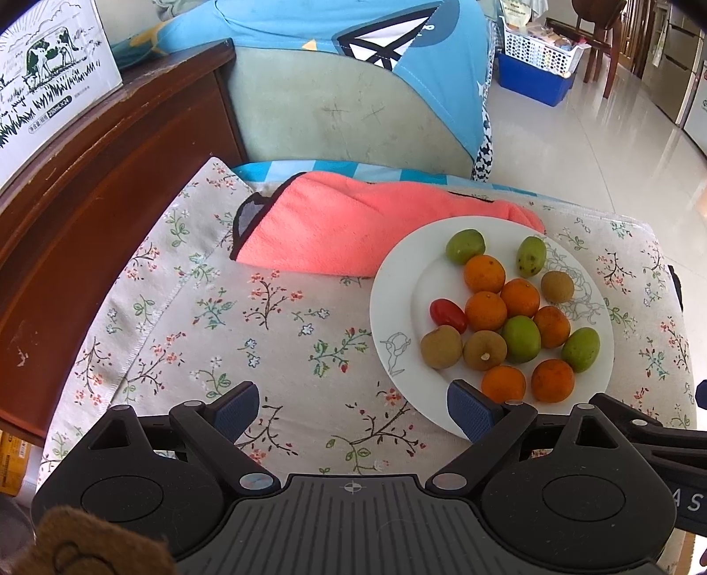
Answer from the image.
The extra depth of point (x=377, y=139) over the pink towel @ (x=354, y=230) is 86 millimeters.
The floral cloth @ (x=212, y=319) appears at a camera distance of 269 millimeters.
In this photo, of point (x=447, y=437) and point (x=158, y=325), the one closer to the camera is point (x=447, y=437).
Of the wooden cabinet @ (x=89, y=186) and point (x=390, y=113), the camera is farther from point (x=390, y=113).
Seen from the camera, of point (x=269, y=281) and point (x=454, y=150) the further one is point (x=454, y=150).
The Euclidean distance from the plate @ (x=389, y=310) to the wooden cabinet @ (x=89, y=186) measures 286 millimeters.
